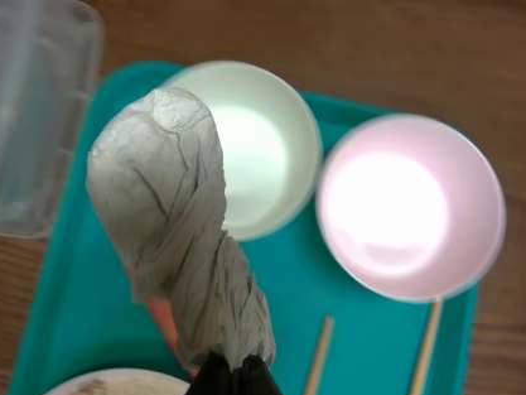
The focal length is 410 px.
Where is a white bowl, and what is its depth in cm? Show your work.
Position in the image: (266, 125)
Edge pixels: (222, 60), (288, 220)
Apparent size = √((288 - 222)² + (220 - 60)²) = 173 px
True size ≈ 11.3 cm
Depth = focal length · true size / apparent size = 410 · 11.3 / 173 = 26.8 cm
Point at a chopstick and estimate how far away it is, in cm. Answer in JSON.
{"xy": [314, 377], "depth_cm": 29.0}
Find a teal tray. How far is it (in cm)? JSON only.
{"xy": [92, 332], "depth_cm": 29.6}
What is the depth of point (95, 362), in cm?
29.4
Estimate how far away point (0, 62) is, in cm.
32.3
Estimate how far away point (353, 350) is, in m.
0.29
